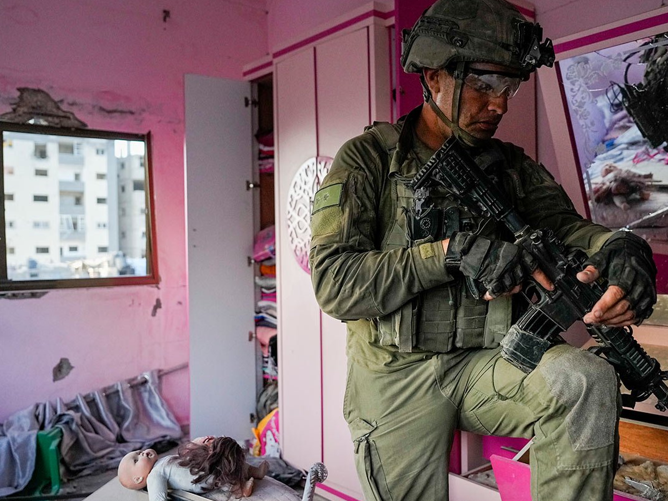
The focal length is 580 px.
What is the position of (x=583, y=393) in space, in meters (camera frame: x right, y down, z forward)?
(0.48, 0.27, 1.07)

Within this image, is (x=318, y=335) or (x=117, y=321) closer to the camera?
(x=318, y=335)

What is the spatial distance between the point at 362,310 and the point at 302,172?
173 centimetres

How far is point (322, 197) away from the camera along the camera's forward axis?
141 centimetres

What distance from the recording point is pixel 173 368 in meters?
4.01

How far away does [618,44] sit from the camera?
1720 millimetres

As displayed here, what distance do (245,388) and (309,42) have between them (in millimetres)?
2121

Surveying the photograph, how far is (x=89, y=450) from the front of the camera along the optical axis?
337 cm

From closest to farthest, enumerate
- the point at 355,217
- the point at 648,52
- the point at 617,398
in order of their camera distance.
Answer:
1. the point at 617,398
2. the point at 355,217
3. the point at 648,52

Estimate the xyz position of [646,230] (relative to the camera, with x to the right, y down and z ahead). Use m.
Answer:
(1.05, -0.07, 1.87)

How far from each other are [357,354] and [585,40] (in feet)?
4.07

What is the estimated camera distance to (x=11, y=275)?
3.56 meters

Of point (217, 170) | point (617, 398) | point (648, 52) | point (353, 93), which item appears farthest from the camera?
point (217, 170)

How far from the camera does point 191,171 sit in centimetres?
346

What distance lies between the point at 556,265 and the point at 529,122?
1.41 metres

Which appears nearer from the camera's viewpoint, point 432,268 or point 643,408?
point 432,268

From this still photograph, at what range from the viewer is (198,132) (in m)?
3.48

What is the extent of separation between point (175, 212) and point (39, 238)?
0.83 meters

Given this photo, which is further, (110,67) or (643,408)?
(110,67)

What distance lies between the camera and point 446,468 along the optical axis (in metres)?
1.35

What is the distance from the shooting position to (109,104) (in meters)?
3.77

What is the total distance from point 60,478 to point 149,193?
1.78m

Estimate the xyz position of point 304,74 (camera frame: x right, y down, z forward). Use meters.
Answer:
(-0.14, -0.87, 2.88)
